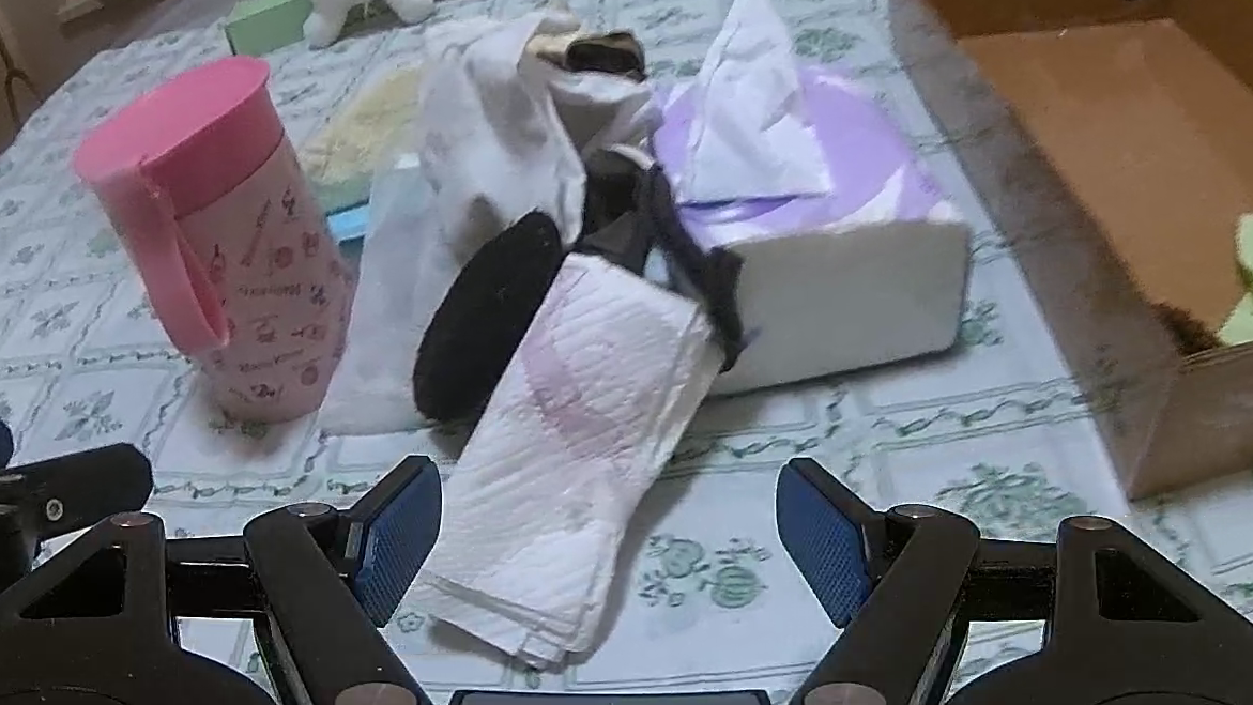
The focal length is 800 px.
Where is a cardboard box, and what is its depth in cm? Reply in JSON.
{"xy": [1113, 118], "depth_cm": 35.7}
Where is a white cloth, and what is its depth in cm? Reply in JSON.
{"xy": [613, 369], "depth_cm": 23.3}
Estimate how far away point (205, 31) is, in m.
0.826
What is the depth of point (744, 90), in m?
0.280
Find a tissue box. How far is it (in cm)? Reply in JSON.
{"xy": [857, 277], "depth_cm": 24.9}
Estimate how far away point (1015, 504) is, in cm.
22.0
